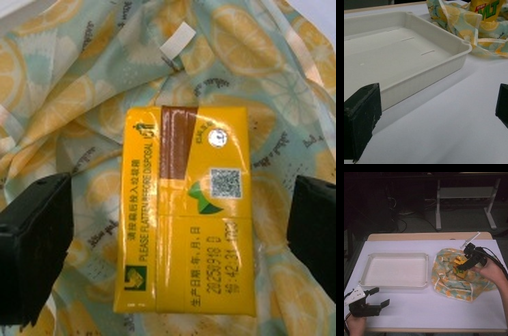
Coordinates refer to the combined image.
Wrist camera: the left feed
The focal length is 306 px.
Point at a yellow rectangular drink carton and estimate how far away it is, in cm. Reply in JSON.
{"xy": [184, 210], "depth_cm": 9.1}
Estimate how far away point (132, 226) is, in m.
0.090
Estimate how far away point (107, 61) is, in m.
0.166
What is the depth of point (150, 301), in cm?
8.5
